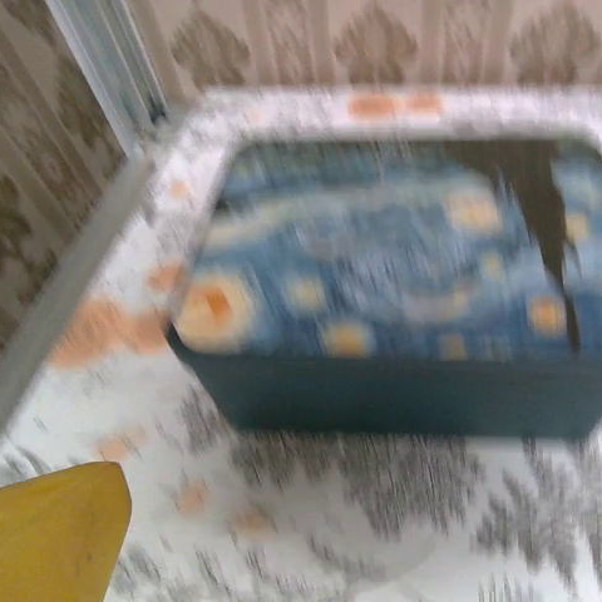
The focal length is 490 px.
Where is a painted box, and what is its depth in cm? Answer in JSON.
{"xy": [438, 287], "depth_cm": 17.6}
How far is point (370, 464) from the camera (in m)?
0.214
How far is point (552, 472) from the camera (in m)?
0.207
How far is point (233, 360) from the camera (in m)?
0.168
